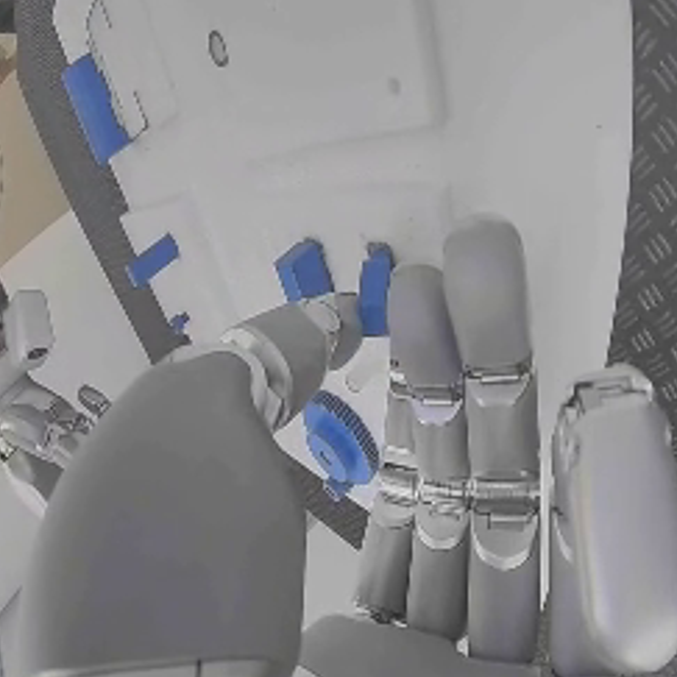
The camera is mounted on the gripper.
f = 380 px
From the lens, point <168, 37> is about 0.154 meters away.
The photo places point <123, 104> at a depth of 0.205 meters.
From where the picture was taken, point <101, 93> is about 0.210 meters away.
In camera coordinates, point <285, 229> has a depth of 0.177 meters.
From the look of it, point <410, 37> is 0.091 meters from the camera.
